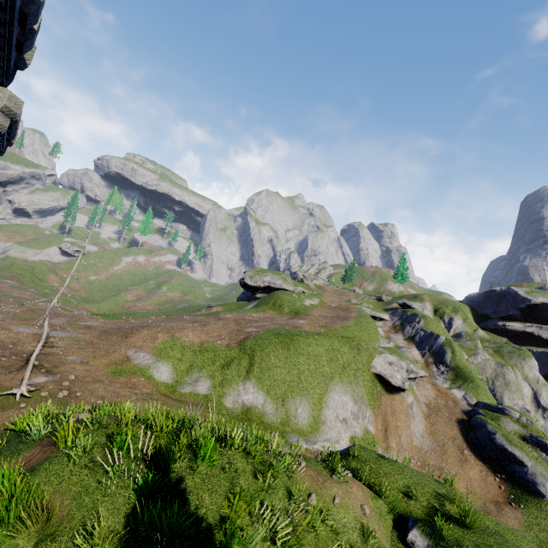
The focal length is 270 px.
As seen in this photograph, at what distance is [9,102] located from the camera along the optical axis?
2156 centimetres

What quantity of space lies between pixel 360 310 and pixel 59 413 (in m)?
38.5

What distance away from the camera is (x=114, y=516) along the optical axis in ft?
19.4

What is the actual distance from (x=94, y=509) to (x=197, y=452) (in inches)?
105

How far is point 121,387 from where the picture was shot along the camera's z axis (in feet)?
54.3

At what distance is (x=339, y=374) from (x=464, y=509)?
12.8 m

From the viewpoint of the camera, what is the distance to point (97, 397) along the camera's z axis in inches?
573

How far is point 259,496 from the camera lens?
25.0ft

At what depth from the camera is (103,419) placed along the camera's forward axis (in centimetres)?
877

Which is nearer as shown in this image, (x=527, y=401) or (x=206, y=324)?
(x=206, y=324)

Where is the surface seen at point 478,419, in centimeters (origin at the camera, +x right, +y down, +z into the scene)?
(1698, 1207, 2278)

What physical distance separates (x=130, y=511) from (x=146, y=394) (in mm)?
11960

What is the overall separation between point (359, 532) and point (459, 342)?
43980 mm

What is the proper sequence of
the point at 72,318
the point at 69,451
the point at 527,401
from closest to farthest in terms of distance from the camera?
the point at 69,451 → the point at 72,318 → the point at 527,401

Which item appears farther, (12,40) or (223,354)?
(223,354)

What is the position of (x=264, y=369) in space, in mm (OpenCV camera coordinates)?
(-767, 7437, 21344)

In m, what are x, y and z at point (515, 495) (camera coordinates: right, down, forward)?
(15.96, 14.65, 18.14)

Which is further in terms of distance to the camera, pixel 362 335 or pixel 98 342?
pixel 362 335

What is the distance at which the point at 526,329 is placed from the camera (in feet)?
152

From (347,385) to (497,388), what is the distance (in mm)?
28962

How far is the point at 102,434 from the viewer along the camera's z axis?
7906 millimetres

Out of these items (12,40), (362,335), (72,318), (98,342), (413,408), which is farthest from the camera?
(362,335)

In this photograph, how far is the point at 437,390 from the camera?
27781 mm
